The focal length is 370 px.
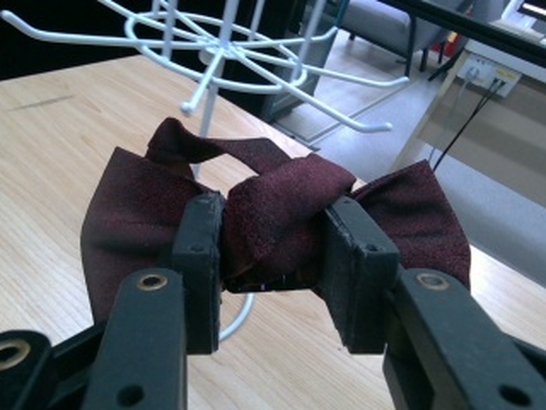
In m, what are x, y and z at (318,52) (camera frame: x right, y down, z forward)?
(0.229, -0.788, 1.936)

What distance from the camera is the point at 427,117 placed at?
1440 millimetres

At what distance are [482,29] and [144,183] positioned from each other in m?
1.23

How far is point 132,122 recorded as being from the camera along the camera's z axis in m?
0.48

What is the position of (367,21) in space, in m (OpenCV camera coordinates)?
(0.742, -1.451, 2.994)

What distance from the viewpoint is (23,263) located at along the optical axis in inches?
11.27

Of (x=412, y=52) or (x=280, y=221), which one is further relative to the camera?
(x=412, y=52)

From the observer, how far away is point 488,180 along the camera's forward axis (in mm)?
2159

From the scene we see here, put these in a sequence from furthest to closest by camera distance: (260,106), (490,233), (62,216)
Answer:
(490,233)
(260,106)
(62,216)

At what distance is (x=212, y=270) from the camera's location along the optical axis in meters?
0.07

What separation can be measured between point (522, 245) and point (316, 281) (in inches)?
78.93

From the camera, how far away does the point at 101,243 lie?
3.68 inches

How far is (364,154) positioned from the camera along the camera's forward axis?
6.390 ft

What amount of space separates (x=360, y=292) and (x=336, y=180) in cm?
3.5

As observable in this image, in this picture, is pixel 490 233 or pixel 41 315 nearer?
pixel 41 315

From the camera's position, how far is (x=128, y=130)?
460 millimetres

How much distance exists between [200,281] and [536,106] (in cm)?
150.5

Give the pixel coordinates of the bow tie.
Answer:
[280,219]
